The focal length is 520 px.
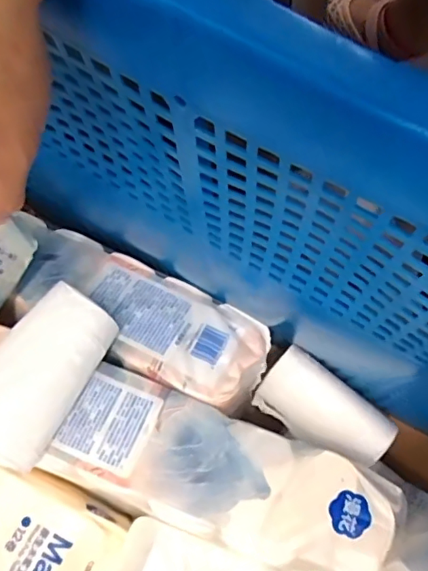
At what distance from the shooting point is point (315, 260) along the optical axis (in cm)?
27.3

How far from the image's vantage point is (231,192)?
0.246 meters

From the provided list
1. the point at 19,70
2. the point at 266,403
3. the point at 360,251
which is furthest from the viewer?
the point at 266,403

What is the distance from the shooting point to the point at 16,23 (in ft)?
0.511

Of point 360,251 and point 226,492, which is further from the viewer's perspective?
point 226,492

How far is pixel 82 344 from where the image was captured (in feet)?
1.358

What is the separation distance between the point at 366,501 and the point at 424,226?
30.1 cm

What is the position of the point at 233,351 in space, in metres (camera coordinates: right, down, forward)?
(0.018, 0.058, 0.456)

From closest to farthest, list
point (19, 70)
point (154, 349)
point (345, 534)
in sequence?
point (19, 70) → point (345, 534) → point (154, 349)

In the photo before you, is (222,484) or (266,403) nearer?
(222,484)

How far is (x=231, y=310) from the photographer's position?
1.584 ft

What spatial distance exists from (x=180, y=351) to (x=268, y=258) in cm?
18.4

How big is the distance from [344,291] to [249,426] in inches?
7.45

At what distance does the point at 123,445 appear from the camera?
425mm

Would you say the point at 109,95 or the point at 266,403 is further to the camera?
the point at 266,403

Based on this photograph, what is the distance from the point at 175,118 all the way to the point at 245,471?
30.1 centimetres

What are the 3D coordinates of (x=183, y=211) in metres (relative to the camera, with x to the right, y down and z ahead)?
(-0.018, -0.043, 0.306)

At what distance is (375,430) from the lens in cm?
47.2

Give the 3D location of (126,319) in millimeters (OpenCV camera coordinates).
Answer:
(-78, 31, 472)

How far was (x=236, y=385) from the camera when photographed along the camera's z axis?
443 millimetres

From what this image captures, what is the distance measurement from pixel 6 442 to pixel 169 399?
128mm

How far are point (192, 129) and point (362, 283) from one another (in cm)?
11.6

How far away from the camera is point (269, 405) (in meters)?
0.508
